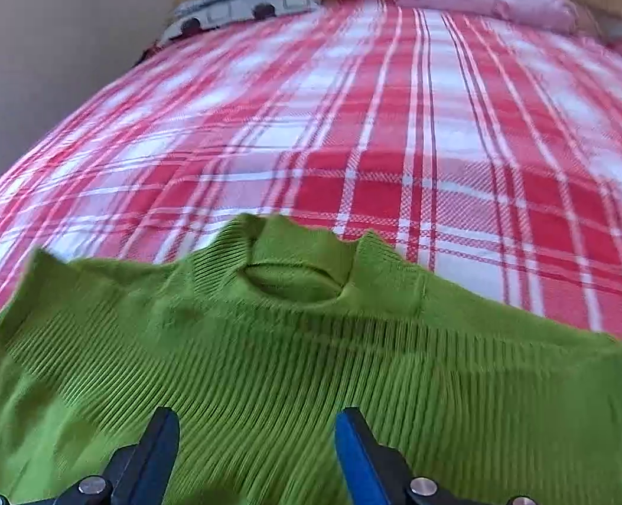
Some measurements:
Can you see whether the spot at (427, 189) or the spot at (378, 468) is farther from the camera?
the spot at (427, 189)

The spot at (504, 373) — depth (centimeters)? A rough figure will do.
about 14 centimeters

depth from camera for the spot at (451, 114)
Answer in centimeters. A rough figure will do.
about 32 centimeters

Tell me the distance from the viewpoint to the spot at (141, 356). Answer in centimeters. A rough figure will do.
about 17 centimeters

How far is the spot at (114, 231) from where the picture was taken (centimeters)? A rough figure will do.
about 28 centimeters

